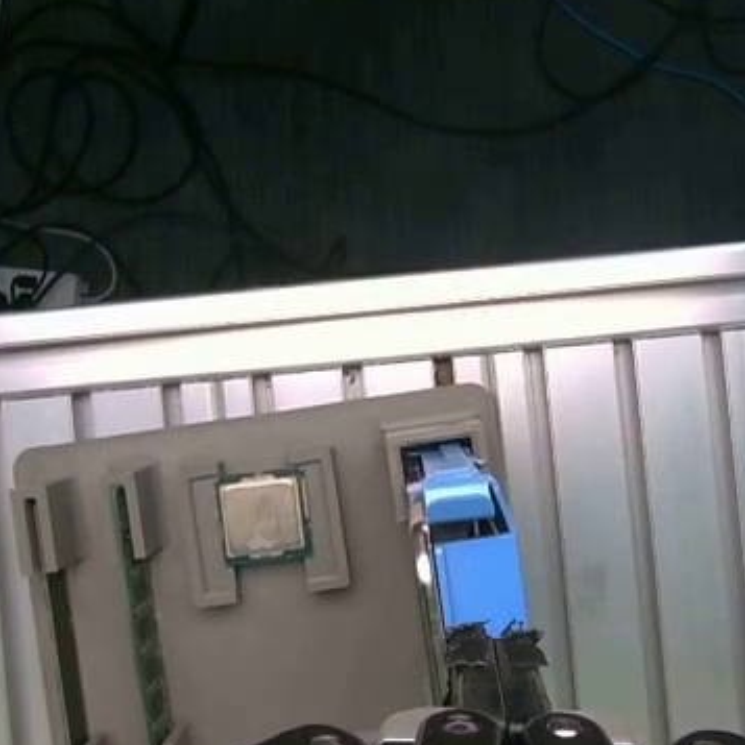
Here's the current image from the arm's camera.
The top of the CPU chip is 0.02 meters above the table.
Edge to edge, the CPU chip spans 0.03 meters.
